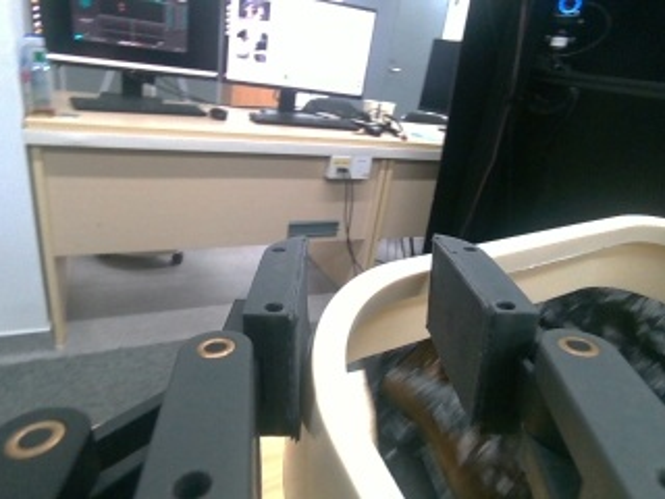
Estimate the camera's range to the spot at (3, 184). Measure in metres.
around 1.18 m

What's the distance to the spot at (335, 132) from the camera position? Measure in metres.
around 1.73 m

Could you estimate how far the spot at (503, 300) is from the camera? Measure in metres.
around 0.08 m

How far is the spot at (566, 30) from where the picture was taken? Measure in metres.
around 1.36 m

